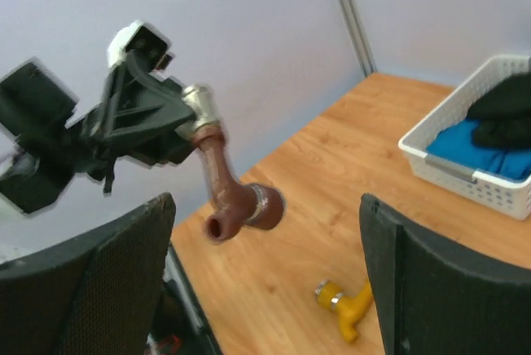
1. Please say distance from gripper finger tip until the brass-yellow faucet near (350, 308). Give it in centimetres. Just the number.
39.0
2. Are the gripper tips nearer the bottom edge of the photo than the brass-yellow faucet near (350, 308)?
no
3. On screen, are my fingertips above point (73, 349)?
yes
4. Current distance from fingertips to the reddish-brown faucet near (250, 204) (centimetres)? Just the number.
12.2
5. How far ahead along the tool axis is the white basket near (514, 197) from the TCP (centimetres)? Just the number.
17.6
